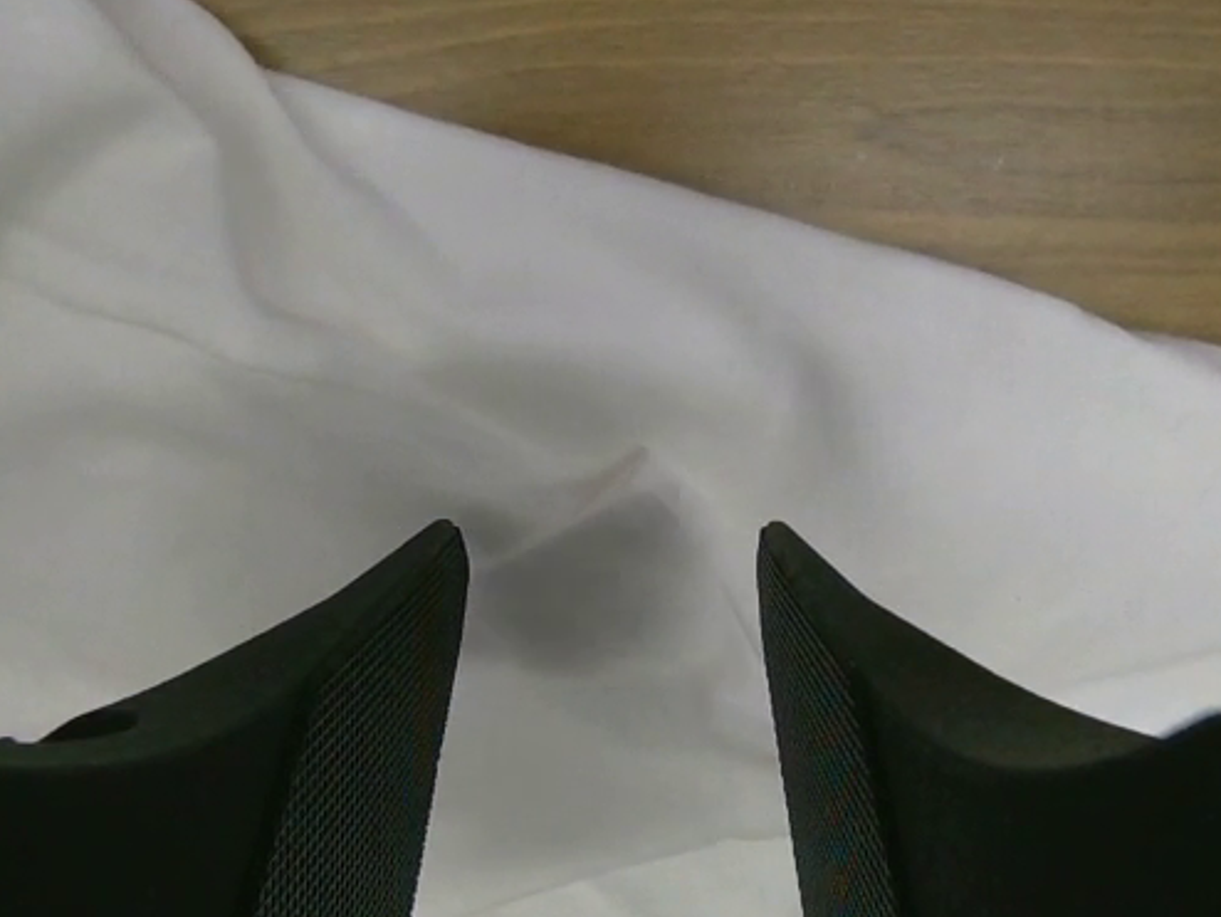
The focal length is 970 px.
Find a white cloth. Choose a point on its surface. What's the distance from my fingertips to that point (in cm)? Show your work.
Where the fingertips would meet: at (605, 544), depth ≈ 14.9 cm
White cloth: at (208, 322), depth ≈ 16.6 cm
Ahead = object depth − fingertip depth = 16.6 − 14.9 = 1.7 cm
Right of the fingertips ≈ -6.9 cm
Down from the fingertips ≈ -3.6 cm
Straight-line distance = √(ahead² + right² + down²) = √(1.7² + (-6.9)² + (-3.6)²) = 8.0 cm
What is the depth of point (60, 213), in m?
0.15
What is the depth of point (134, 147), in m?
0.15
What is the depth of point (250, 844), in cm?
6.9
